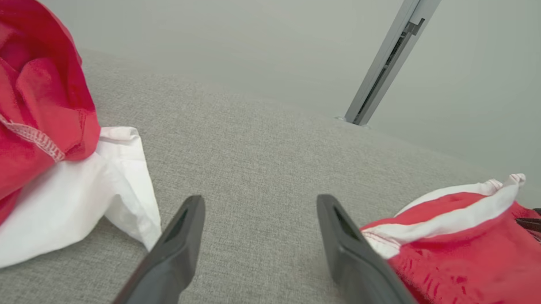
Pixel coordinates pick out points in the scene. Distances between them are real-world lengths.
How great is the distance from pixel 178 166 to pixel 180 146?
1.07 inches

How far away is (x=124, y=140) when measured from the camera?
0.212m

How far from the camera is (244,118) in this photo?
0.316m

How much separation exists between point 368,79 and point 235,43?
0.333 metres

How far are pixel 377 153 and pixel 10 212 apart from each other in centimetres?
33.7

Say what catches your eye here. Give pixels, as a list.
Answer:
- red shorts (503,286)

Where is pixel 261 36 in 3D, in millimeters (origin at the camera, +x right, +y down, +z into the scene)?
(-19, -266, 676)

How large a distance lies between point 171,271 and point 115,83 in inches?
11.36

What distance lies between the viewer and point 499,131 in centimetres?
75.2

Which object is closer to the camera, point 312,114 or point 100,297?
point 100,297

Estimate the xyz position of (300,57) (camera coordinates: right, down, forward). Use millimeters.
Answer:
(73, -224, 695)

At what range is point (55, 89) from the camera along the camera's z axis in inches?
8.41

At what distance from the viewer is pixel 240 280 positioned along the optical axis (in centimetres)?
15.5

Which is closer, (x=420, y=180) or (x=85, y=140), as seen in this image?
(x=85, y=140)

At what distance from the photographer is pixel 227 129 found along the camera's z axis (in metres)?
0.283

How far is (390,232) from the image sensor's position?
15.8 cm

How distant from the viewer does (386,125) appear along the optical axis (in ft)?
2.526

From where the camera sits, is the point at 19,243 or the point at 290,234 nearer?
the point at 19,243
